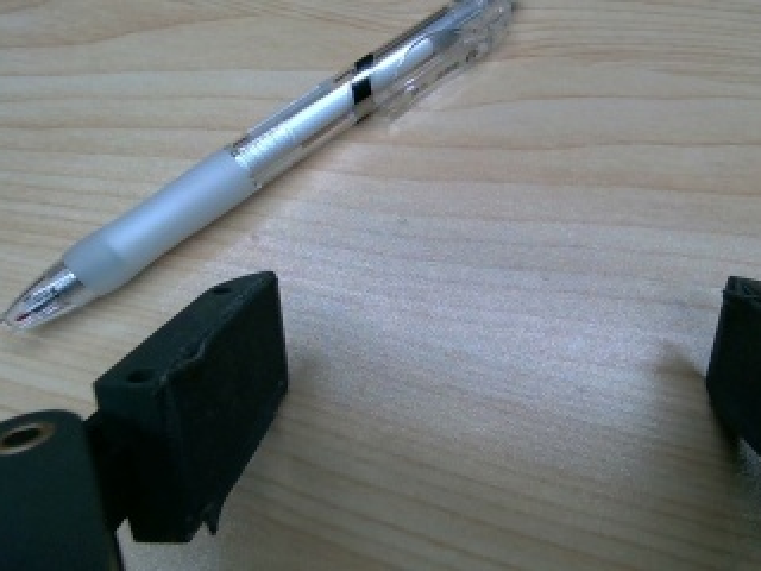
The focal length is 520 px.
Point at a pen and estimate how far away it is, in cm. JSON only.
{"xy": [395, 74], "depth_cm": 12.8}
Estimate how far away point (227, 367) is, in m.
0.072
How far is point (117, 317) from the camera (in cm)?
10.6
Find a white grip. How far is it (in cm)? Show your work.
Position in the image: (108, 255)
Endpoints: (79, 277), (242, 168)
Apparent size = √((242 - 79)² + (277 - 168)²) = 196 px
Real size ≈ 3.8 cm
Distance = focal length · real size / apparent size = 520 · 3.8 / 196 = 10.1 cm
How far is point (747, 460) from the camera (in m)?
0.094
